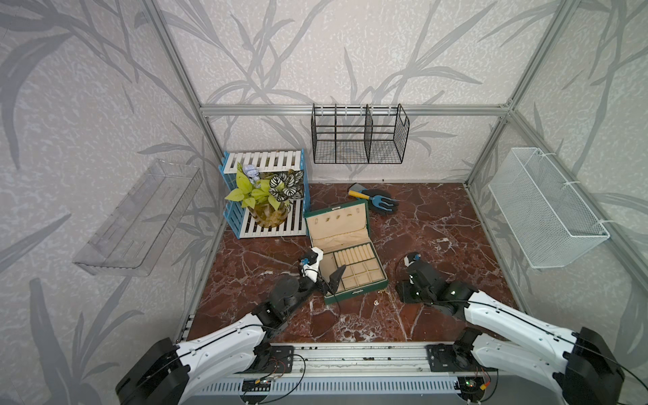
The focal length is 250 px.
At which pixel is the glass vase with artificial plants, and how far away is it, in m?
(267, 196), 0.850 m
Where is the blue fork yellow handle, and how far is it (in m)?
(377, 200), 1.128 m
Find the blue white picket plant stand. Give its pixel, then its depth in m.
(266, 193), 0.851 m
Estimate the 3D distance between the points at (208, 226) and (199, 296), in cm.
29.4
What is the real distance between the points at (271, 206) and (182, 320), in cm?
51.4
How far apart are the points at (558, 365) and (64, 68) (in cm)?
110.9
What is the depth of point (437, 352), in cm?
75.4
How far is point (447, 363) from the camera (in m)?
0.737
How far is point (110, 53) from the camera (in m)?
0.616
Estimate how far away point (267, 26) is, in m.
0.770
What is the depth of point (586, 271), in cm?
69.0
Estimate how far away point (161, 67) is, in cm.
78.4
